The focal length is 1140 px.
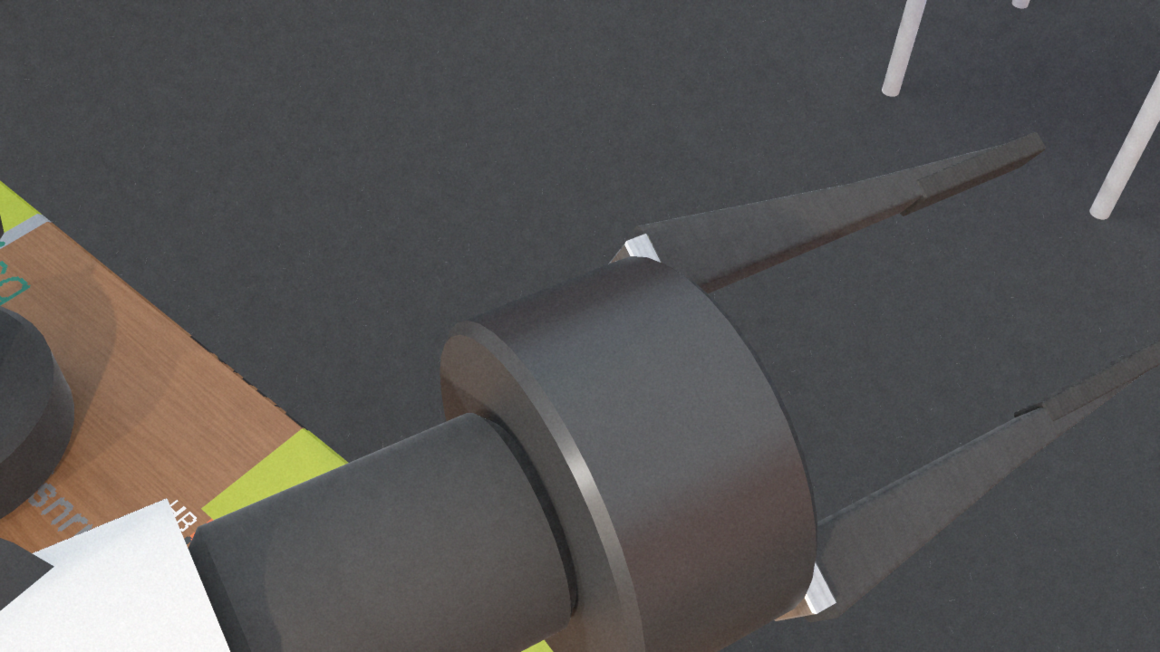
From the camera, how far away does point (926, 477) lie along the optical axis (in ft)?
0.814

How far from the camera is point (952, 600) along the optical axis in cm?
125.7

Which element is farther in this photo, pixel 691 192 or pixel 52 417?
pixel 691 192

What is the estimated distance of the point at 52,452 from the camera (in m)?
0.457

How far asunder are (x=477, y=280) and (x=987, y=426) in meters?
0.685

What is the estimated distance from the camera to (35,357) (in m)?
0.459

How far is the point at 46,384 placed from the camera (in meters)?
0.453

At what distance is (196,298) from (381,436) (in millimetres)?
347

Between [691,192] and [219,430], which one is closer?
[219,430]

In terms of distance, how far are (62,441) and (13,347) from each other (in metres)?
0.043

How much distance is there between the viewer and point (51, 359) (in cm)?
46.3

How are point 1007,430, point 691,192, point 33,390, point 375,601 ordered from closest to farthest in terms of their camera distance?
point 375,601, point 1007,430, point 33,390, point 691,192

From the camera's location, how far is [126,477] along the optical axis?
46.4cm

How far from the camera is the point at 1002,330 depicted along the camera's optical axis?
1.519m

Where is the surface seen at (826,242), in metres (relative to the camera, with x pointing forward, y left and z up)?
(0.273, -0.059, 0.020)

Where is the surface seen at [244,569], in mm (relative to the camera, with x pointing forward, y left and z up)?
(192, 57, -41)

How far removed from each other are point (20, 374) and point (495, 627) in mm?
326

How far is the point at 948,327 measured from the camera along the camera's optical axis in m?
1.521

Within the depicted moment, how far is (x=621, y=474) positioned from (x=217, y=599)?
7.1 cm

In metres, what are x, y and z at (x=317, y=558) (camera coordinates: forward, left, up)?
(0.194, 0.045, -0.040)

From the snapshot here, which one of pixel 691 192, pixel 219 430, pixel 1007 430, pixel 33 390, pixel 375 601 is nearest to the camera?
pixel 375 601

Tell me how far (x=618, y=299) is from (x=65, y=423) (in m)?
0.335

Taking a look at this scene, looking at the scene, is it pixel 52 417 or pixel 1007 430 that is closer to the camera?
pixel 1007 430
